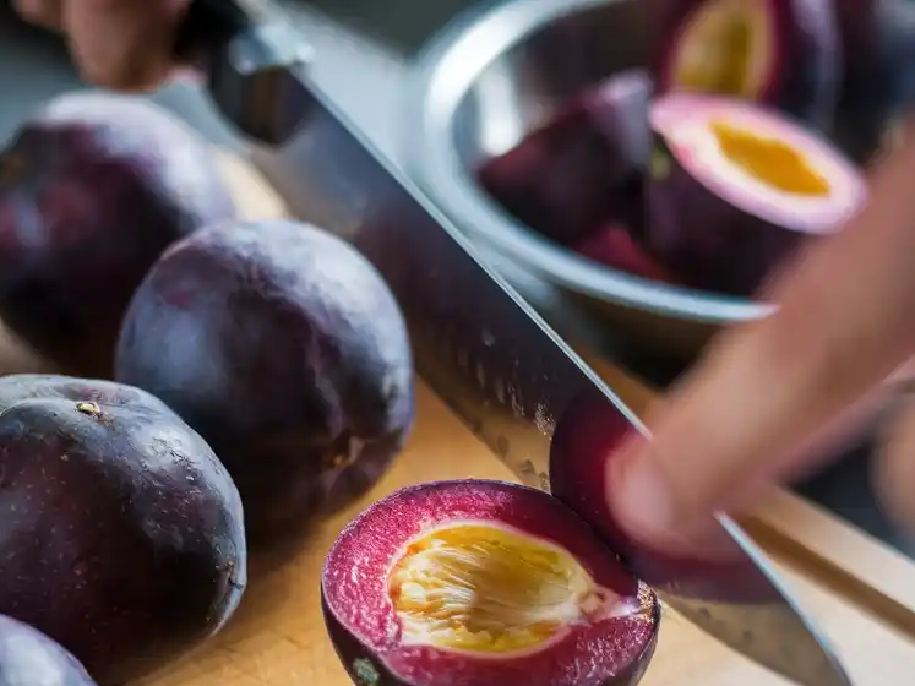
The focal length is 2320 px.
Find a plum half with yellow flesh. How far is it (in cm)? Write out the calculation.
Location: (486, 615)
Endpoints: (323, 570), (648, 660)
Apparent span = √((648 - 323)² + (660 - 570)²) = 337 px
True span ≈ 5.2 cm
Depth = focal length · true span / apparent span = 2320 · 5.2 / 337 = 35.8 cm
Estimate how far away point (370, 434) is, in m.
0.401
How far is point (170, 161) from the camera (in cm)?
44.7
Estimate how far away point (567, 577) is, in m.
0.365
